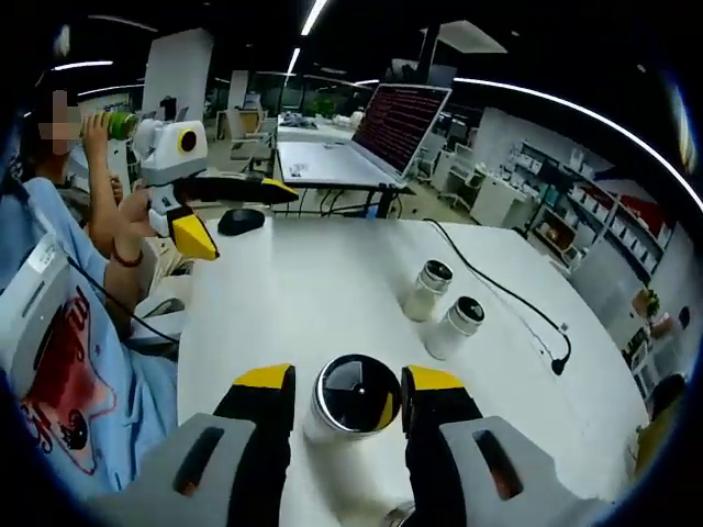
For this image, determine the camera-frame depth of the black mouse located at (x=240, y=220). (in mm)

420

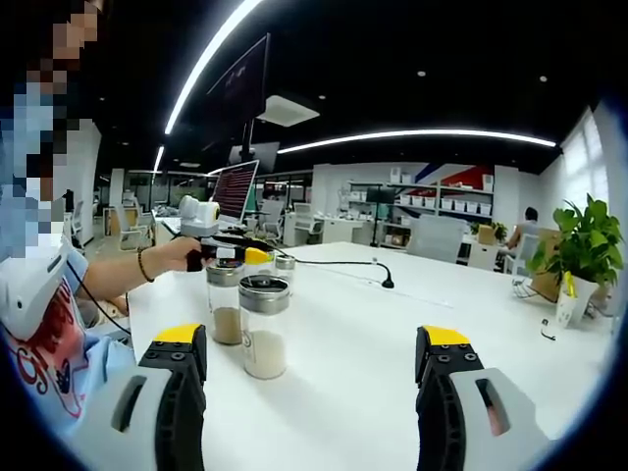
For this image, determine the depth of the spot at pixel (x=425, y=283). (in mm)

606

